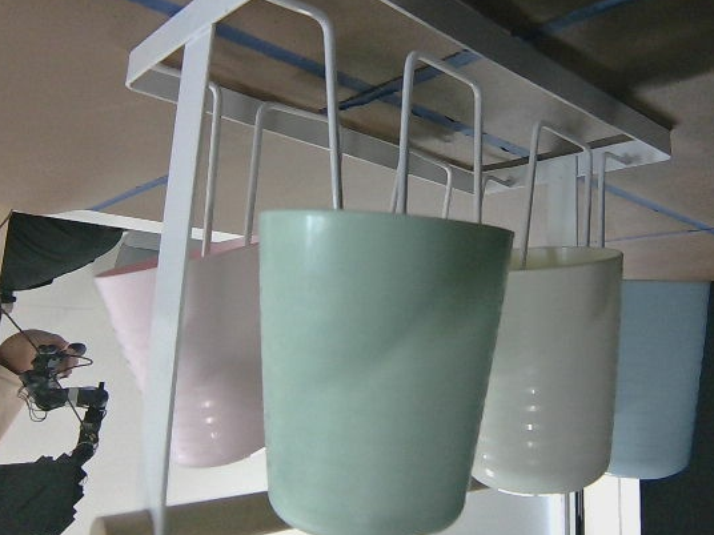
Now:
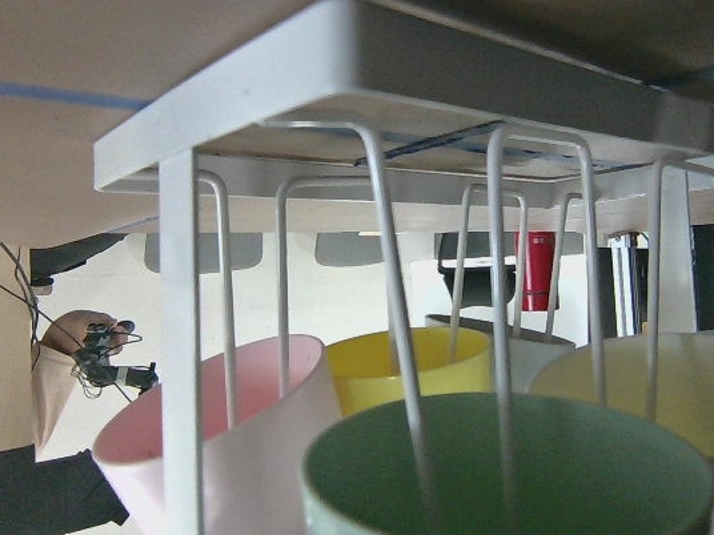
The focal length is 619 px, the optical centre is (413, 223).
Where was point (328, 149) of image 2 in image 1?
[300, 89]
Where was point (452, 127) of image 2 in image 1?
[389, 73]
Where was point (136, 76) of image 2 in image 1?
out of view
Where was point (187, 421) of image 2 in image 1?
[182, 199]
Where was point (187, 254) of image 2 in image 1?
[198, 92]
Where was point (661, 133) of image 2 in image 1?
[524, 68]
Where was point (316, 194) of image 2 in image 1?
[287, 131]
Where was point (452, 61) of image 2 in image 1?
out of view
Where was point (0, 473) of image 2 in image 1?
out of view
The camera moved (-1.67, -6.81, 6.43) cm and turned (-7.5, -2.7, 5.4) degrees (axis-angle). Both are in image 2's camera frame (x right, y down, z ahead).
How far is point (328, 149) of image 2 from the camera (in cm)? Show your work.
Match in image 1: (300, 89)
Lens distortion: small
Without the rotation = (300, 89) rotated by (7.5, 2.7, -5.4) degrees = (310, 13)
Disparity in y = 13 - 149 = -136 px
Pixels from centre = 13 - 223 = -210 px
Depth = (focal length * move down - pixels from centre * move ahead) / disparity = (619 * (-6.81) - (-210) * 6.43) / (-136) = (-4215.39 - (-1350.3)) / (-136) = -2865.09 / (-136) = 21.1 cm
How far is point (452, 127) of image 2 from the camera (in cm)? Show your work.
Match in image 1: (389, 73)
Lens distortion: small
Without the rotation = (389, 73) rotated by (7.5, 2.7, -5.4) degrees = (399, -14)
Disparity in y = -14 - 127 = -141 px
Pixels from centre = -14 - 223 = -237 px
Depth = (focal length * move down - pixels from centre * move ahead) / disparity = (619 * (-6.81) - (-237) * 6.43) / (-141) = (-4215.39 - (-1523.91)) / (-141) = -2691.48 / (-141) = 19.1 cm
